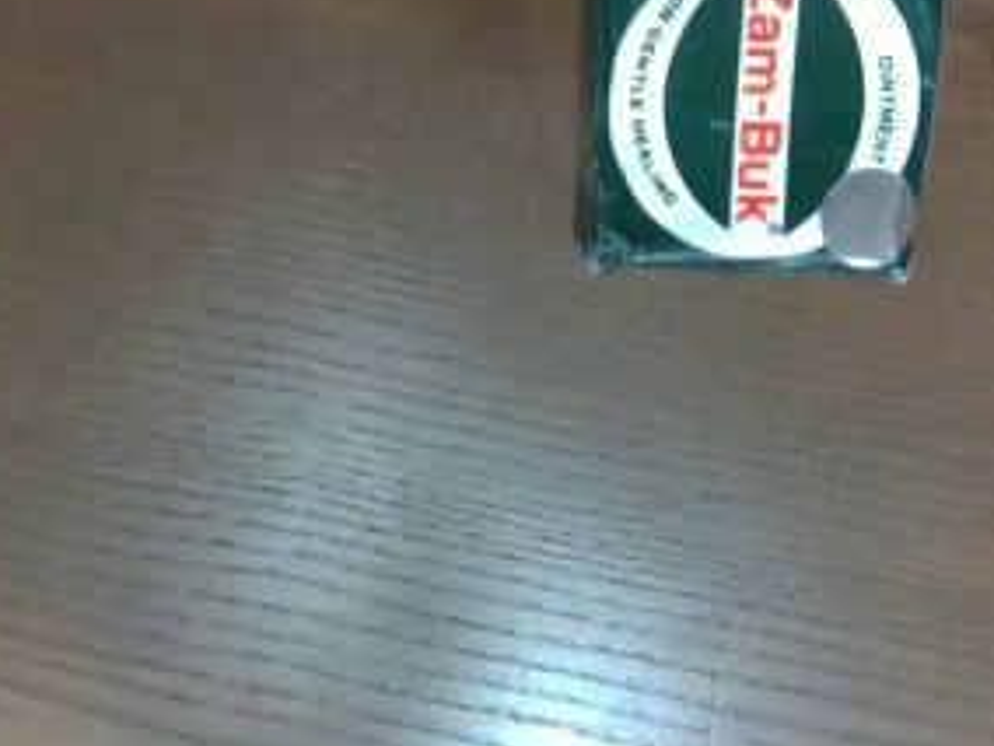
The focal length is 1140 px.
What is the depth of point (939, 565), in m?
0.253
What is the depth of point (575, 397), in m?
0.244
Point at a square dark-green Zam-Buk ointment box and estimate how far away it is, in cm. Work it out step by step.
Location: (768, 61)
Edge pixels: (596, 81), (931, 107)
Apparent size = √((931 − 596)² + (107 − 81)²) = 336 px
True size ≈ 6.0 cm
Distance = focal length × true size ÷ apparent size = 1140 × 6.0 ÷ 336 = 20.4 cm
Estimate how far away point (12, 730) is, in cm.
27.1
